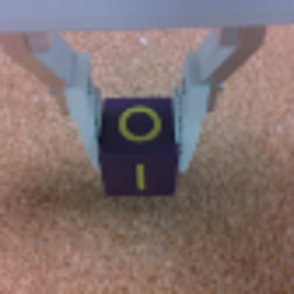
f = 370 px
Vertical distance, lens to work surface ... 17.7 centimeters.
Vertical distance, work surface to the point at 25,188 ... 0.0 centimeters.
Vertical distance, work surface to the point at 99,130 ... 5.5 centimeters.
